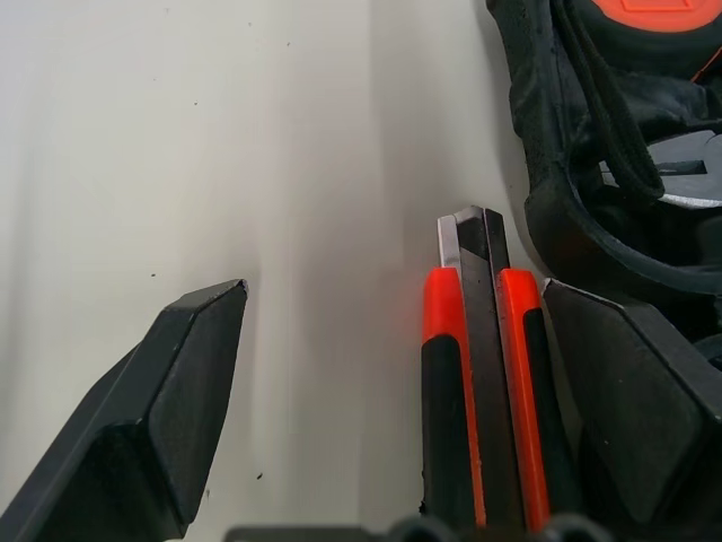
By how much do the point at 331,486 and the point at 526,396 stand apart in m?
0.048

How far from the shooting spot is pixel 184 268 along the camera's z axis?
119 millimetres

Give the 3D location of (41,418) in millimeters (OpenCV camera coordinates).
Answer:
(-76, 34, 105)

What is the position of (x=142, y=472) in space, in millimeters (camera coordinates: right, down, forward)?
(-30, 28, 62)

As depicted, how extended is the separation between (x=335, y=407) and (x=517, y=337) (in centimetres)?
4.6

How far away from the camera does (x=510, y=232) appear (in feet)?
0.417

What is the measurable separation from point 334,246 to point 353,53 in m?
0.069

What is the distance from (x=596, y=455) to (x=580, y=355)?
2.1 cm

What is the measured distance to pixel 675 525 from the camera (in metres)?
0.064

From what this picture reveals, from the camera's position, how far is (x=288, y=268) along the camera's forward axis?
4.72 inches

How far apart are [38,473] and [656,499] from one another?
8.5cm

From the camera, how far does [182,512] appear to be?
68 mm

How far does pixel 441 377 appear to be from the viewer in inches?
3.67

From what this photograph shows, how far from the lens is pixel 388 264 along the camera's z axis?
12.1 cm

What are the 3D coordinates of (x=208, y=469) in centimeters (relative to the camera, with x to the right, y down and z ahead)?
(-2.6, 3.4, 7.7)

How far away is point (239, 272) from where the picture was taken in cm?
11.9

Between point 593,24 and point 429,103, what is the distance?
49mm

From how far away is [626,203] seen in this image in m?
0.105

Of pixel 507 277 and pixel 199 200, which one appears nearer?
pixel 507 277

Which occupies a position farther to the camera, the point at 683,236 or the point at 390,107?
the point at 390,107
